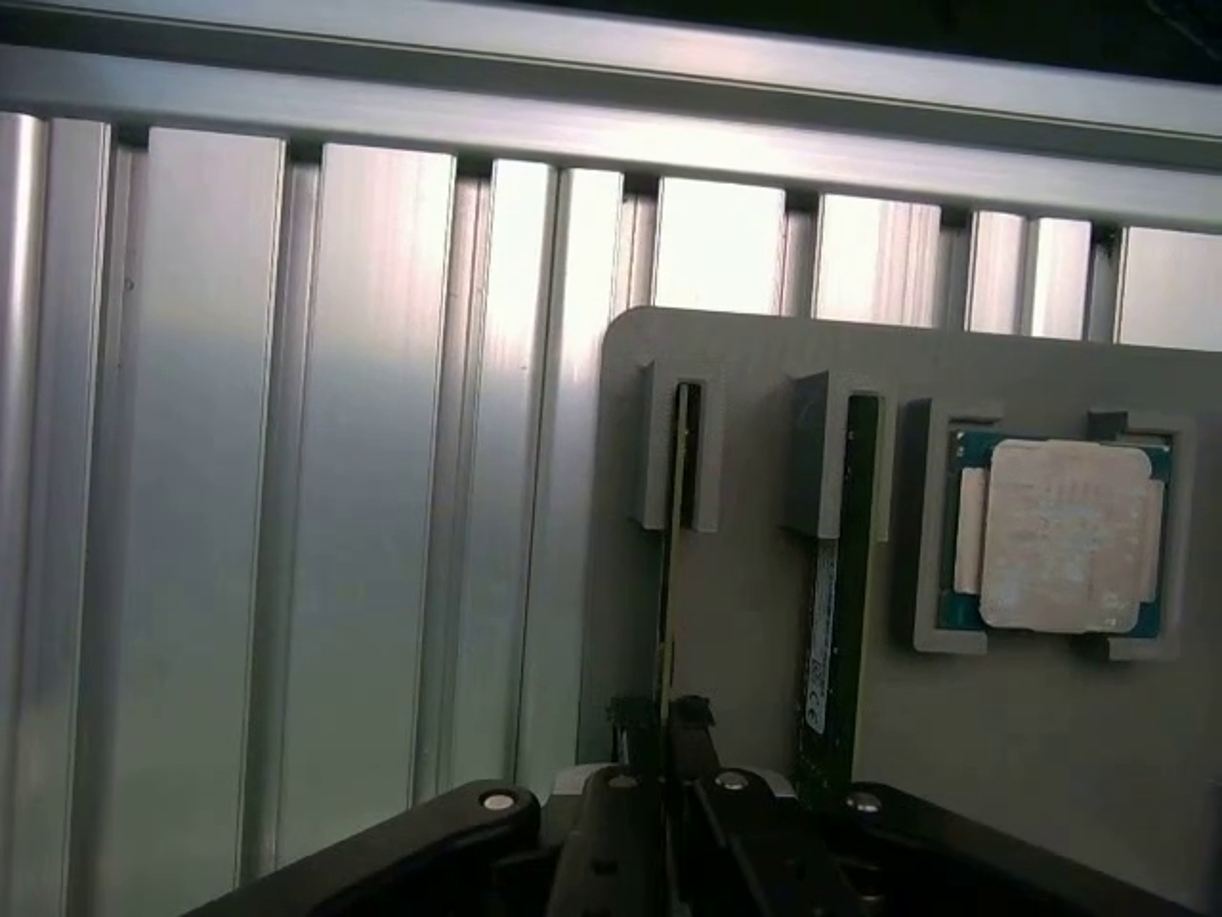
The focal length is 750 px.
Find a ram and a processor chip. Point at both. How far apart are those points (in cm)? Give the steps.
Ram: at (667, 562), depth ≈ 16.0 cm
Processor chip: at (1068, 533), depth ≈ 16.9 cm
Difference across the image ≈ 9.2 cm
Depth difference = 16.9 − 16.0 = 0.9 cm
Straight-line distance = √(difference across the image² + depth difference²) = √(9.2² + 0.9²) = 9.2 cm
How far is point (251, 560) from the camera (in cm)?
17.6
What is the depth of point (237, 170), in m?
0.175
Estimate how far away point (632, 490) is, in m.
0.176
